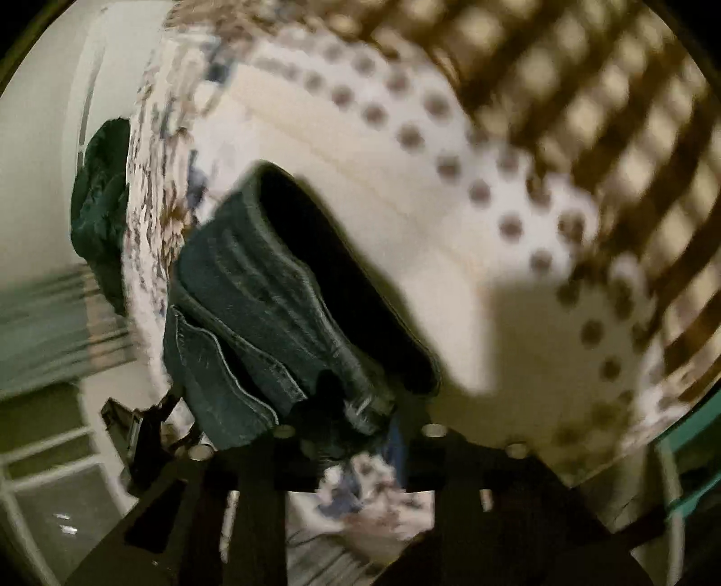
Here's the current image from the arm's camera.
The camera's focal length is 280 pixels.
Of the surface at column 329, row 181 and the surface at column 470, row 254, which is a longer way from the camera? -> the surface at column 329, row 181
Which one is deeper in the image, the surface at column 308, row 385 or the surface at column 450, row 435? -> the surface at column 308, row 385
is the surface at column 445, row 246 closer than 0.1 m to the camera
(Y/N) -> Y
